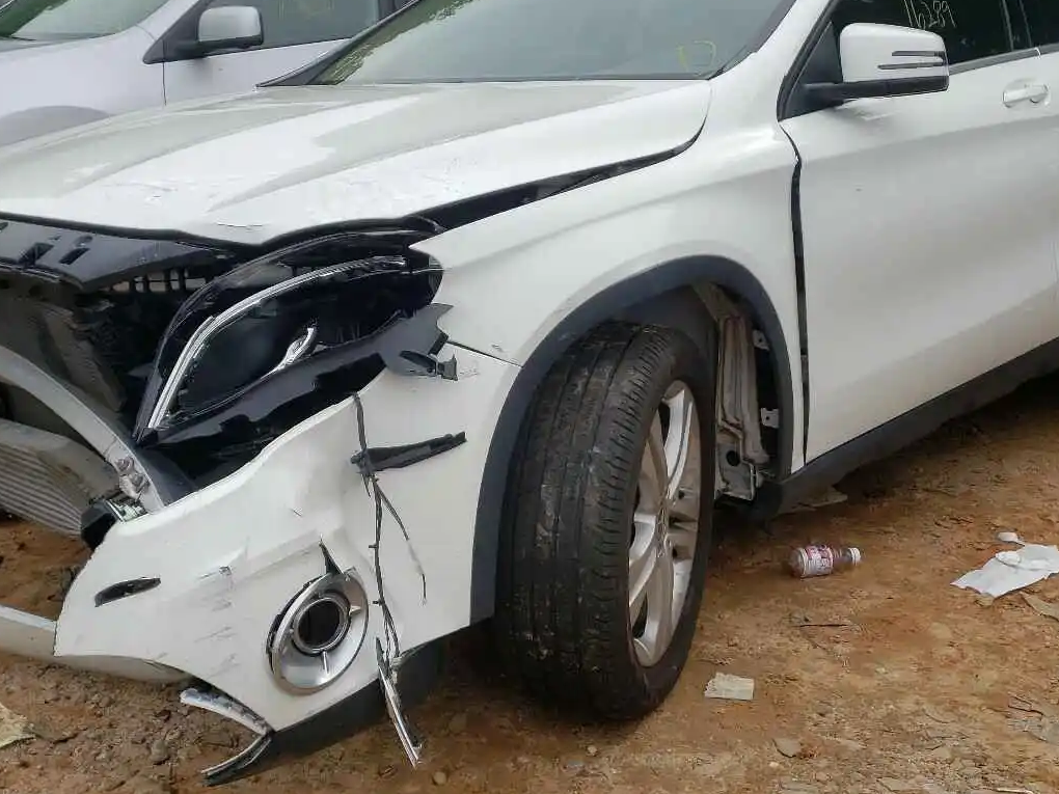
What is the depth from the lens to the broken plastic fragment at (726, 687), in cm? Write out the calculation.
Edge pixels: (706, 685), (755, 690)
Actual size across the line of sight ≈ 10.7 cm
Size in the image = √((755 − 706)² + (690 − 685)²) = 49 px
Focal length ≈ 1420 px
Depth = focal length × actual size ÷ size in the image = 1420 × 10.7 ÷ 49 = 310.1 cm
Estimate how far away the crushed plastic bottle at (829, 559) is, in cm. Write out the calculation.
Edge pixels: (787, 564), (862, 555)
Actual size across the line of sight ≈ 19.8 cm
Size in the image = √((862 − 787)² + (564 − 555)²) = 76 px
Depth = focal length × actual size ÷ size in the image = 1420 × 19.8 ÷ 76 = 369.9 cm
